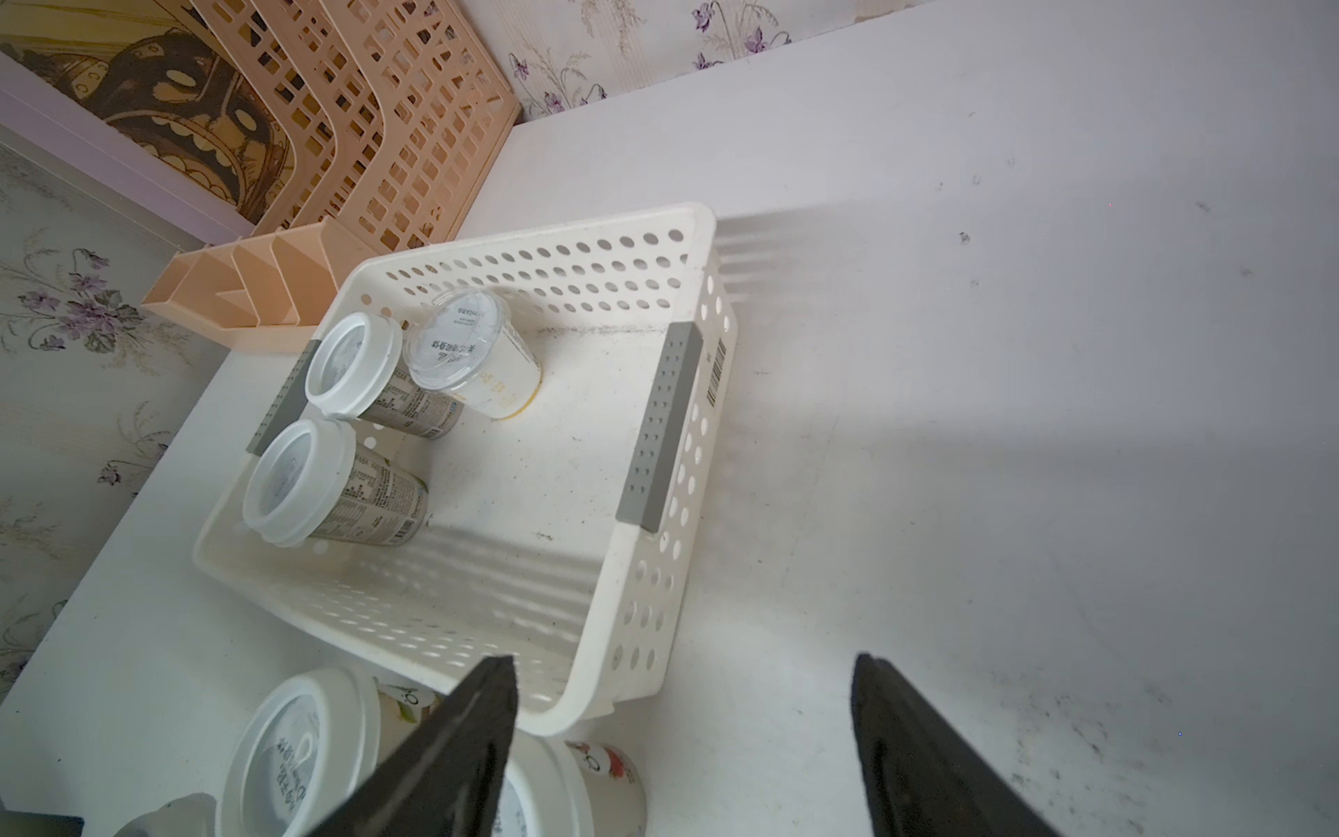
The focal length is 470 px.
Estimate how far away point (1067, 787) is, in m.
0.155
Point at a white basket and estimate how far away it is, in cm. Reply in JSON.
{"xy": [527, 577], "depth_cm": 27.2}
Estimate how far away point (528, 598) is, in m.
0.266
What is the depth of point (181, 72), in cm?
43.6
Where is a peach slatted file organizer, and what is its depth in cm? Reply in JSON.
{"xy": [248, 291], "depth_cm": 46.8}
